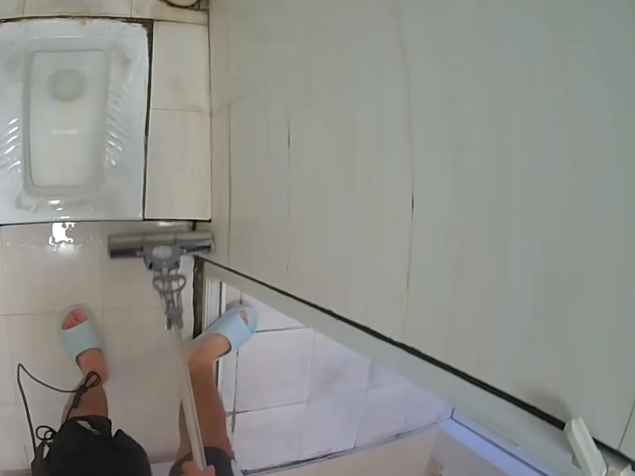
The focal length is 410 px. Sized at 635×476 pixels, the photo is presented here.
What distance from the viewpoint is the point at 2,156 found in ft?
2.487

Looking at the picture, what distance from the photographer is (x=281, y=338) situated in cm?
139.1

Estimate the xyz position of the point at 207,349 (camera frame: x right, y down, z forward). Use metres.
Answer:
(-0.287, 0.294, 1.032)

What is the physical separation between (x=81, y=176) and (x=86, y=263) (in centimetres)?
26.4

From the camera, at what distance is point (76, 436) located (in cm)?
53.7

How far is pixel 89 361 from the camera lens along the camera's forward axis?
985 mm

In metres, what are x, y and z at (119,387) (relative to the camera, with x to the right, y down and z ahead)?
(-0.656, 0.509, 1.213)

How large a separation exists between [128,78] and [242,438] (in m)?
1.210

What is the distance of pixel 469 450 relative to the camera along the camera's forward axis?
1701 mm

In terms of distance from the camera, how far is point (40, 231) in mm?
941

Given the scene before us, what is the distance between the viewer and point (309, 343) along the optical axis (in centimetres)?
145.3

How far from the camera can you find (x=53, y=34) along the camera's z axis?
800 mm

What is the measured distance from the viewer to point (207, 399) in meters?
0.851

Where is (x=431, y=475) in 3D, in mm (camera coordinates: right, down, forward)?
(680, 1148, 1828)
